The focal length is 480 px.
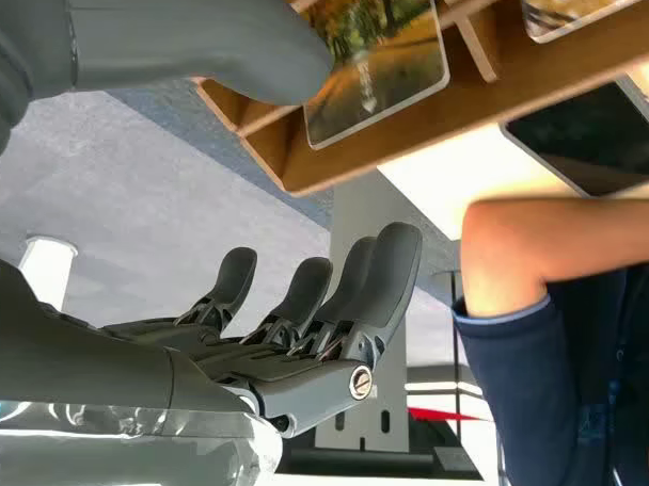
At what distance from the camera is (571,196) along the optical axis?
338 millimetres

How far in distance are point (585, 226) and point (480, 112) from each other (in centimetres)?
24.6

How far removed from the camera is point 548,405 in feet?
1.139

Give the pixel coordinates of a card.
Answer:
(378,62)

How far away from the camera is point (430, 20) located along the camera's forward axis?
10.9 centimetres

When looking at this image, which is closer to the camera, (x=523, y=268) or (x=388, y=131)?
(x=388, y=131)

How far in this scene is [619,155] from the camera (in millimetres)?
284

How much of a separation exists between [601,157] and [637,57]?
21.7 cm

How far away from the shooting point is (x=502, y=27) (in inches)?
4.96

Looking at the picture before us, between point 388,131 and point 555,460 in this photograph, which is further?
point 555,460

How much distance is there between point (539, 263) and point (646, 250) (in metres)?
0.071

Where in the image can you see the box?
[539, 86]

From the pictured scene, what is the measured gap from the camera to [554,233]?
325 mm

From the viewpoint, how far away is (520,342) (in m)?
0.344

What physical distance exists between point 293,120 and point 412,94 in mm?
73

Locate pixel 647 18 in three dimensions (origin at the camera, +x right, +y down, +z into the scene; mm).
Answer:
(71, -49, 99)

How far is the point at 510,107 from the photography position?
0.115 meters

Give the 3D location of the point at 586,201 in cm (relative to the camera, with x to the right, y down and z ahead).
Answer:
(18.8, -2.9, 33.1)
